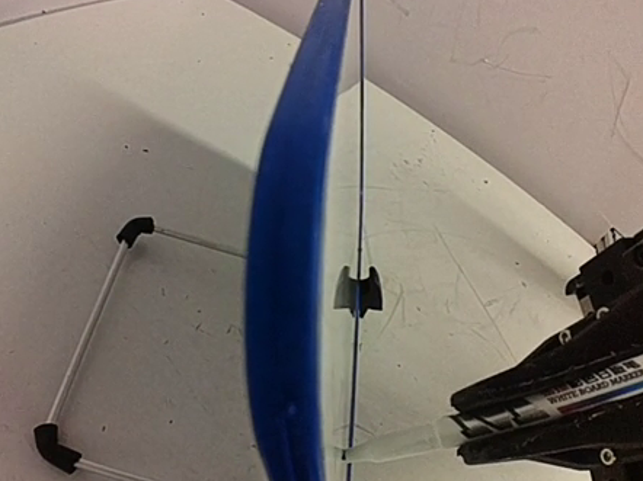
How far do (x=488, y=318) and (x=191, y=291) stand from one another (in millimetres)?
251

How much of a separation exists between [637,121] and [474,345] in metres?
0.44

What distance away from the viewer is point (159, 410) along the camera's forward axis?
22.7 cm

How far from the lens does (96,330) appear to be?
241 millimetres

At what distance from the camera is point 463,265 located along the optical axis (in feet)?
1.45

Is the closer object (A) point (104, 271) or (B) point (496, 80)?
(A) point (104, 271)

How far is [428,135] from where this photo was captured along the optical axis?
62.0 centimetres

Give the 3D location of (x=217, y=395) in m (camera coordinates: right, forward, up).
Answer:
(-0.055, 0.248, -0.081)

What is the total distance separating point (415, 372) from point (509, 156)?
0.45 metres

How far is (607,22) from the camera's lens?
52.5cm

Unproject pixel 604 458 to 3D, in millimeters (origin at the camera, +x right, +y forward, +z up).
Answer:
(104, 149, -79)

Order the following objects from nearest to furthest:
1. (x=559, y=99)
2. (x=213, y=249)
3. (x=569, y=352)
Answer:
(x=569, y=352), (x=213, y=249), (x=559, y=99)

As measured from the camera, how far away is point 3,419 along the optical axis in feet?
0.61

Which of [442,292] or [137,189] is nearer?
[137,189]

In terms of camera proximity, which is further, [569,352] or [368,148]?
[368,148]

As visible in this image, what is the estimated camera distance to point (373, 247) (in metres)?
0.40

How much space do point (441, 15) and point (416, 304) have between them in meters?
0.44

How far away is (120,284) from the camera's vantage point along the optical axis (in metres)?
0.27

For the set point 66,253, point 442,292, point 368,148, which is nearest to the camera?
point 66,253

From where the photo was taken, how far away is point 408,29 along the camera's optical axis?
2.100 ft

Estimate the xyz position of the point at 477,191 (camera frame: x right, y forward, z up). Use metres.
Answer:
(0.186, 0.570, 0.060)

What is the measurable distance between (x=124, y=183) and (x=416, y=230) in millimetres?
256

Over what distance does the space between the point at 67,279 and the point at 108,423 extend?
89mm
